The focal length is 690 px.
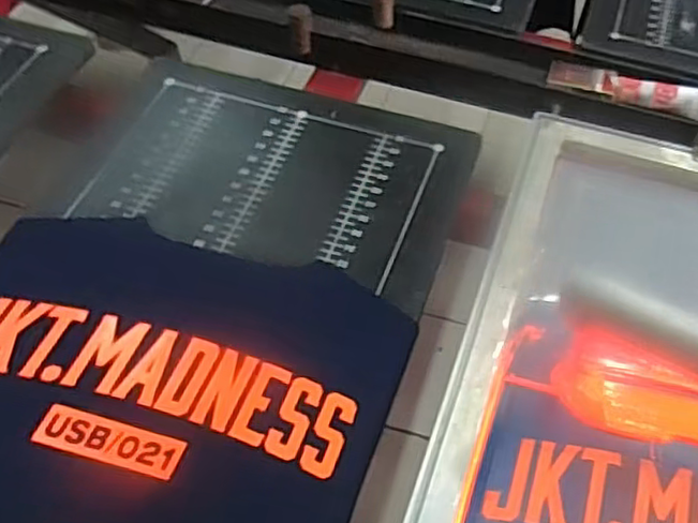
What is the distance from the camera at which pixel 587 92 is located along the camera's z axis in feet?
2.521

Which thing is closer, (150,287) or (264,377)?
(264,377)

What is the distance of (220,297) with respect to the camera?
67.0 centimetres

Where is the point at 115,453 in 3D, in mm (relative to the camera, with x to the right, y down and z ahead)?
(-180, 155, 577)

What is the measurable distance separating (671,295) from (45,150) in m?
0.655

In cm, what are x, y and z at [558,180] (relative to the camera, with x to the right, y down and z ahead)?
(21.8, -8.3, 69.8)

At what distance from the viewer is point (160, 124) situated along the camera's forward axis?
793 millimetres

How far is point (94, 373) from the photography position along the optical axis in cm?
62.1

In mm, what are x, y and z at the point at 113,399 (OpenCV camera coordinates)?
(-190, 117, 607)

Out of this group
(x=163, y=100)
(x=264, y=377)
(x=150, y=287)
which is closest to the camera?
(x=264, y=377)

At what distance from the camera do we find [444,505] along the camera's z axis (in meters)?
0.485

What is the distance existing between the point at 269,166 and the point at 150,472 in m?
0.333

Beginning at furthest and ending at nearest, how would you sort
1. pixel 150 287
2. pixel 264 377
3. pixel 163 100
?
1. pixel 163 100
2. pixel 150 287
3. pixel 264 377

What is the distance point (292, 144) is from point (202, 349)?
0.256m

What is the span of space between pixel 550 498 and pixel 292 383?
9.29 inches

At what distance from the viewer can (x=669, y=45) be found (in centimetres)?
84.8

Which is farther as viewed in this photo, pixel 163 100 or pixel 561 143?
pixel 163 100

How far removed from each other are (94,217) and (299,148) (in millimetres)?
213

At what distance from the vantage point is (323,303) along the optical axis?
65.4 cm

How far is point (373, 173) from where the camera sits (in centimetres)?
74.3

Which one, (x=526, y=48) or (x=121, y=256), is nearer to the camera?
(x=121, y=256)

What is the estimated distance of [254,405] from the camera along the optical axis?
594mm

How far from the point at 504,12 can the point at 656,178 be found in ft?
1.086
